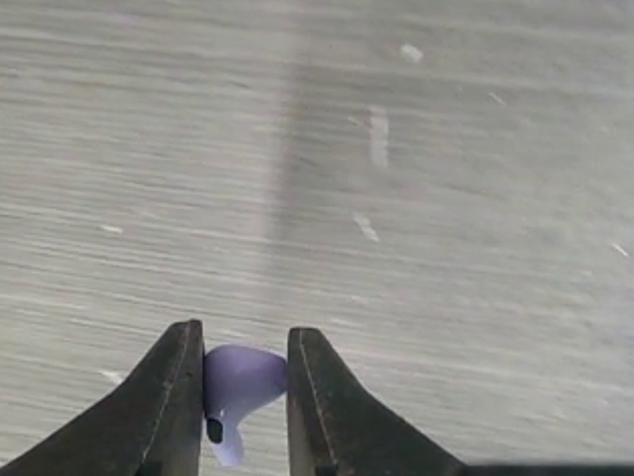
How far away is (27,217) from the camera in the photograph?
243mm

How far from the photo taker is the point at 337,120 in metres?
0.23

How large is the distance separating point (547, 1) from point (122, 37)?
11.8cm

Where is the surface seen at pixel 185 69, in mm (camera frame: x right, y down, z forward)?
(-38, -48, 228)

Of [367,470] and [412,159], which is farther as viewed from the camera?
[412,159]

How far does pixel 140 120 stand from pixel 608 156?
5.23 inches

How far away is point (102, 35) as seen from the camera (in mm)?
227

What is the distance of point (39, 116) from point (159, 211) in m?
0.05

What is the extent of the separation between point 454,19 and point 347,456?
0.528 feet

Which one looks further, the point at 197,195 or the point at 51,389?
the point at 51,389

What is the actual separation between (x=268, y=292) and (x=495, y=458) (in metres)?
0.09

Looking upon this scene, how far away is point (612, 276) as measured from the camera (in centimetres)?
23.3

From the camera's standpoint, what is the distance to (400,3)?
219mm

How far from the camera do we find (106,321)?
249 mm

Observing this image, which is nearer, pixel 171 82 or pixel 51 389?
pixel 171 82

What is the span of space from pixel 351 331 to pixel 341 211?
37 millimetres

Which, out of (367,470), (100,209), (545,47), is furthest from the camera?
(100,209)

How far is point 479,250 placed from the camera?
0.23 meters

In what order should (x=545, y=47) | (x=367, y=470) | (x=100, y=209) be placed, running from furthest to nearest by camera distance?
(x=100, y=209) → (x=545, y=47) → (x=367, y=470)

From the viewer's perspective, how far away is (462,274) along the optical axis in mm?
236

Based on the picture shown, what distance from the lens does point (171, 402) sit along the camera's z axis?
10.2 centimetres

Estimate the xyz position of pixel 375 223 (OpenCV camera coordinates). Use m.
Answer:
(0.017, -0.004, 0.234)

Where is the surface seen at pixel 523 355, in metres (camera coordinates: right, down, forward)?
(0.061, 0.035, 0.241)
